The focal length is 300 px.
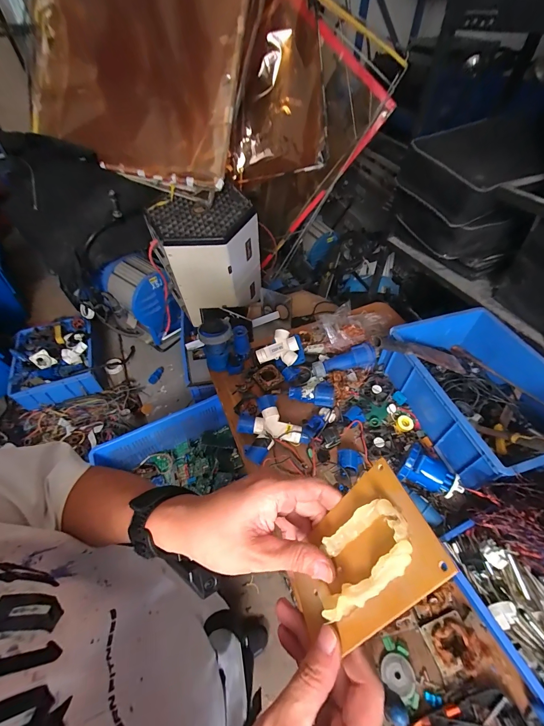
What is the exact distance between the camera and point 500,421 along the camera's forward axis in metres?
0.86

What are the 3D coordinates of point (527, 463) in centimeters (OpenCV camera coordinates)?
(56.5, 22.3, 66.6)

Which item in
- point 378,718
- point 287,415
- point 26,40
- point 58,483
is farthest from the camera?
point 26,40

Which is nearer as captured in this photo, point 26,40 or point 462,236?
point 462,236

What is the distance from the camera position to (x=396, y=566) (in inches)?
6.84

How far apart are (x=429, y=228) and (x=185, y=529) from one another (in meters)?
1.20

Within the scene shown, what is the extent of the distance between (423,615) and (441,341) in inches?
30.60

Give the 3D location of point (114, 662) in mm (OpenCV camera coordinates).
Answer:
(-133, 252, 254)

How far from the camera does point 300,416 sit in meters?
0.97

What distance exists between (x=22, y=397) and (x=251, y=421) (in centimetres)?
157.2

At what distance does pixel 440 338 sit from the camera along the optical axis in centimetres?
102.9

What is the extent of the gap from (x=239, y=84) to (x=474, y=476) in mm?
1728

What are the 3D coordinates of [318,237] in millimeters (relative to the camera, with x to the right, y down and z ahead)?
(348, -933, 2239)

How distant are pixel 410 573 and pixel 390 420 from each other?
80.8 centimetres

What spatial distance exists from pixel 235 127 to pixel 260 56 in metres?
0.31

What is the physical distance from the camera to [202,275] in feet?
4.74

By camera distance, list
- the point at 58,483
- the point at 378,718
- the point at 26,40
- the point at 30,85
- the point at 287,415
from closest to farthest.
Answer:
the point at 378,718 → the point at 58,483 → the point at 287,415 → the point at 26,40 → the point at 30,85

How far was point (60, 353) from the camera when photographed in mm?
1703

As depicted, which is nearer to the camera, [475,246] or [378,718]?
[378,718]

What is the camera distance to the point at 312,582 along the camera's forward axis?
0.23 metres

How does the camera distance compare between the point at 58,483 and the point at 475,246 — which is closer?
the point at 58,483

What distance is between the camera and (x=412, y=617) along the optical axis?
2.059ft

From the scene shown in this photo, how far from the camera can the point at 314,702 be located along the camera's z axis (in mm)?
174
